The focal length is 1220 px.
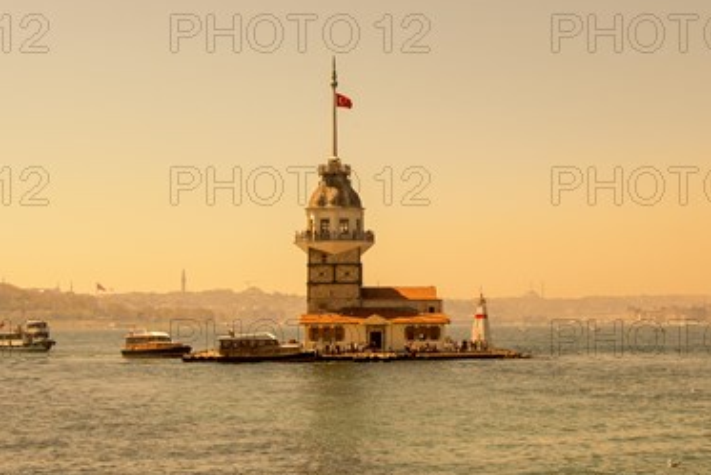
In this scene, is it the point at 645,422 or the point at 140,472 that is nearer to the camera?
the point at 140,472

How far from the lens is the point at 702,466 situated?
46.2 m

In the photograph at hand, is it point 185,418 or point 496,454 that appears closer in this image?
point 496,454

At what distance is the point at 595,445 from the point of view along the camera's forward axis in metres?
51.9

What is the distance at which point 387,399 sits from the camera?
71.5 metres

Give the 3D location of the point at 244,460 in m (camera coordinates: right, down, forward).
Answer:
(-4.26, 8.59, 47.12)

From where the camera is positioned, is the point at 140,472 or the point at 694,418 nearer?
the point at 140,472

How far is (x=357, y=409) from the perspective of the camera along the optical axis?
66.1 m

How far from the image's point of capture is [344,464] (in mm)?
45586

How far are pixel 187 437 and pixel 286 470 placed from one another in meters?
11.3

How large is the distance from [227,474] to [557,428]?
19474mm

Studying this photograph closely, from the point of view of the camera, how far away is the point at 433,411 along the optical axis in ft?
211

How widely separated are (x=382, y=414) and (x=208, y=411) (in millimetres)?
10191

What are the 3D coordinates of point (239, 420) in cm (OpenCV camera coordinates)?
(-582, 917, 6125)

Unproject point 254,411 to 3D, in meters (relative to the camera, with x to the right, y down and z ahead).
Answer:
(-5.45, 9.37, 66.06)

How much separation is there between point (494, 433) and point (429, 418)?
21.3ft

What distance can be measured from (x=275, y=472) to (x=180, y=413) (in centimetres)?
2309

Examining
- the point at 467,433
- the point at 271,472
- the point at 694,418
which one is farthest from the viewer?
the point at 694,418

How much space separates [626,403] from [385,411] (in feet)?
55.3

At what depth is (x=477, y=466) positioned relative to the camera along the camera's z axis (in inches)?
1769

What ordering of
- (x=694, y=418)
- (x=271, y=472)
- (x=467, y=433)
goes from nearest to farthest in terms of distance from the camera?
1. (x=271, y=472)
2. (x=467, y=433)
3. (x=694, y=418)

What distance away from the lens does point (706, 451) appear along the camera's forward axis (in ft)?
167

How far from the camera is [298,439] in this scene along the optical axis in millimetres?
53400
